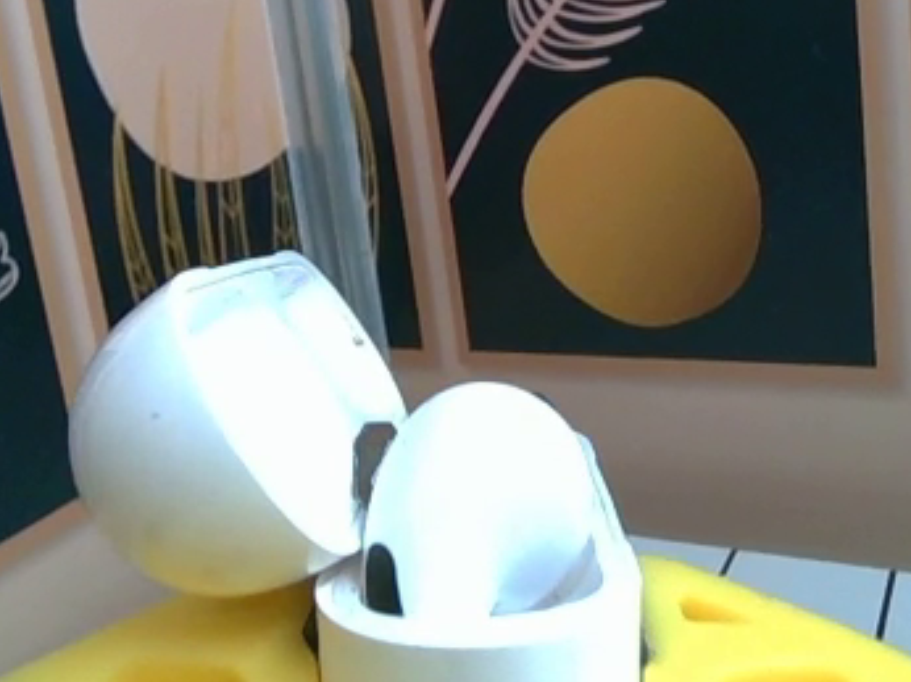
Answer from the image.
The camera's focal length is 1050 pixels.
Operator: Considering the location of the lid at [227, 401], what displacement along the camera's left/right, up/down and forward/back would the white earbud at [485, 498] need to reach it?
Robot: 0.016m to the left, 0.006m up and 0.001m back
Operator: For grasp planning: is the width of the white earbud more than 0.03m?
Robot: No
